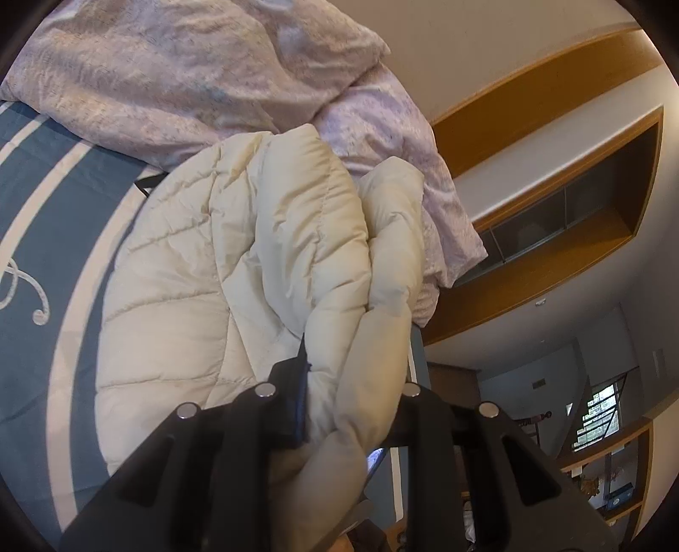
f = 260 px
**Question:** From this vantage point, how far off is the spot at (363, 162)?
**Answer:** 376 millimetres

**Question:** From this vantage point, how far off is the spot at (528, 218)?
**Answer:** 1144 millimetres

**Question:** From this vantage point, how far off is the spot at (460, 143)?
**Answer:** 476 millimetres

